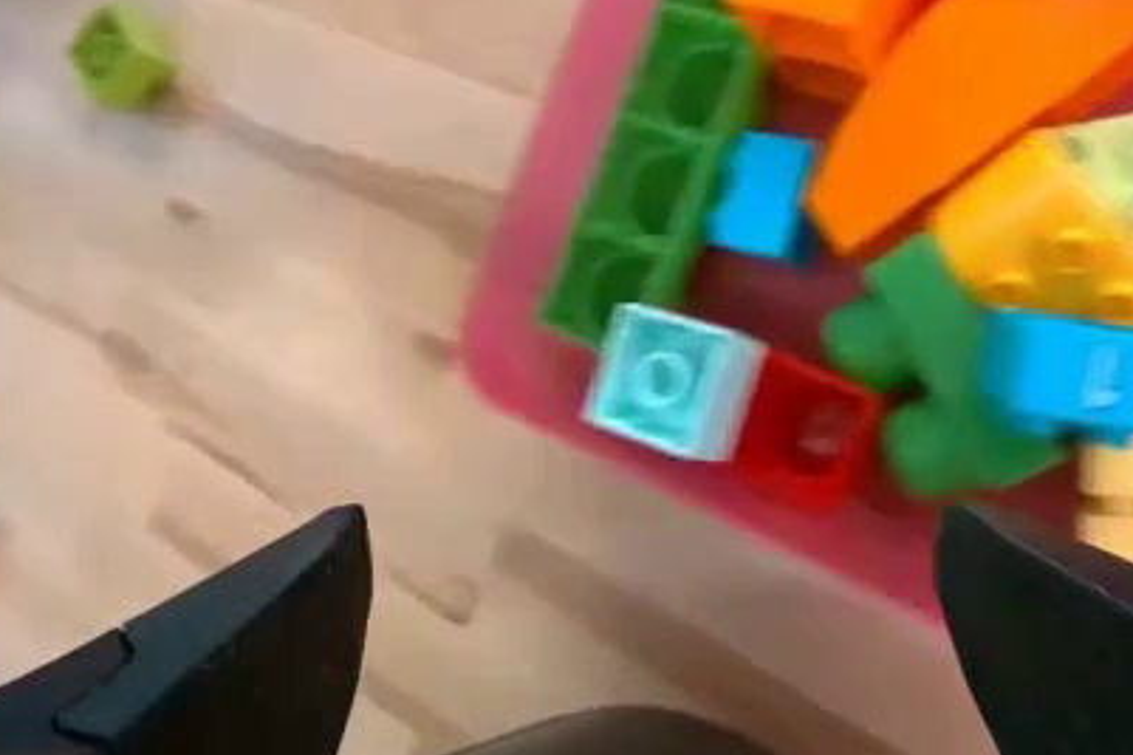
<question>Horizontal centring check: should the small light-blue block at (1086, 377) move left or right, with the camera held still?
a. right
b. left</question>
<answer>b. left</answer>
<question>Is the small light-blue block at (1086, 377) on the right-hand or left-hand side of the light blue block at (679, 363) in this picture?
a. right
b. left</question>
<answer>a. right</answer>
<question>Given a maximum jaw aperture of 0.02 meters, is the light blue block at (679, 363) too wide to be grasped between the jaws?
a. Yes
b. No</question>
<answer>a. Yes</answer>
